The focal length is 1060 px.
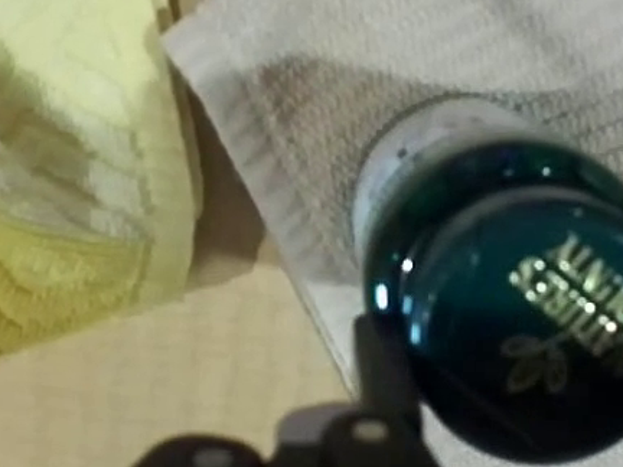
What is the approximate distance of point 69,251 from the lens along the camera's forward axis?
22.6 cm

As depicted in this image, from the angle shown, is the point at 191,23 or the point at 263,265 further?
the point at 263,265

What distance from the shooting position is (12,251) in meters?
0.23

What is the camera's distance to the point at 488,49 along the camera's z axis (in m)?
0.24

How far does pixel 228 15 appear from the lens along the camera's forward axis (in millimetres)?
226

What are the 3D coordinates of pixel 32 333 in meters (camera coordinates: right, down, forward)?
(-0.064, 0.023, 0.244)

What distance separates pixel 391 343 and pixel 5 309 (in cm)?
11.8

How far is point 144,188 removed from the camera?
23.8 centimetres

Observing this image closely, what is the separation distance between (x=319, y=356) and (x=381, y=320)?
0.358ft

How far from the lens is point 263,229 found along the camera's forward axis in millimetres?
259

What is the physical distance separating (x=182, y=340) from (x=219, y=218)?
3.4cm

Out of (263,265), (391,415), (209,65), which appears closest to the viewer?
(391,415)

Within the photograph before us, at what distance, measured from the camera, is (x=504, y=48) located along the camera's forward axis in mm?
239

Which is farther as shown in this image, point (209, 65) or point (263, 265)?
point (263, 265)

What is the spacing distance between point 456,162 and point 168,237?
0.09 metres

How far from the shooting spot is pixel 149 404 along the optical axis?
0.27 meters

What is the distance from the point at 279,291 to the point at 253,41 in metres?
0.07

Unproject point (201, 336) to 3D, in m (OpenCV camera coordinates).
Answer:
(-0.028, 0.026, 0.268)

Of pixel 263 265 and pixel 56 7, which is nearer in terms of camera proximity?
pixel 56 7

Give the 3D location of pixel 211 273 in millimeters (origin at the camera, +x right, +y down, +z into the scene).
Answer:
(-25, 10, 263)

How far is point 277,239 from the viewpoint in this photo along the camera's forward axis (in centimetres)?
25.4

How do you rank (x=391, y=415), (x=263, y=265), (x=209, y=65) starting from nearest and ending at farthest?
(x=391, y=415) < (x=209, y=65) < (x=263, y=265)
